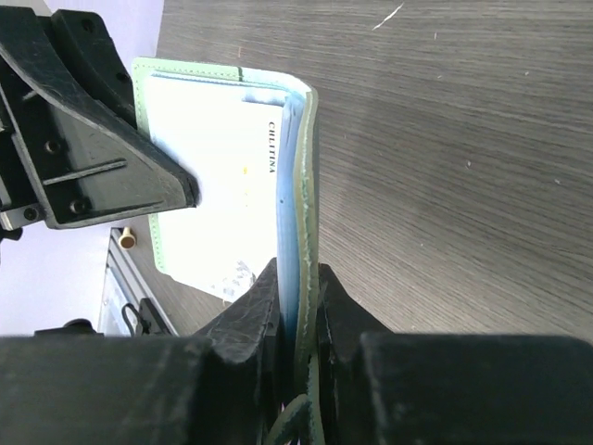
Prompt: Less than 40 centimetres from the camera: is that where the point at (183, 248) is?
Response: Yes.

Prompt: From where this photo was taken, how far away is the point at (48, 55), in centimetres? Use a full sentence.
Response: The point at (48, 55) lies at roughly 18.1 centimetres from the camera.

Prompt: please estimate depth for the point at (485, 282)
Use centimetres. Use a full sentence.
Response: Seen from the camera, the point at (485, 282) lies at a depth of 20.2 centimetres.

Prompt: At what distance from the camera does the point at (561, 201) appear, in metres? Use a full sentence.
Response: From the viewpoint of this photo, the point at (561, 201) is 0.176 metres away.

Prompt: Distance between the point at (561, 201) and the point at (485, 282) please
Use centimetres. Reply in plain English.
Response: Straight-line distance, the point at (561, 201) to the point at (485, 282): 5.3 centimetres.

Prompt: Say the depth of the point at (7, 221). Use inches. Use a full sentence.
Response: Looking through the camera, the point at (7, 221) is about 7.5 inches away.

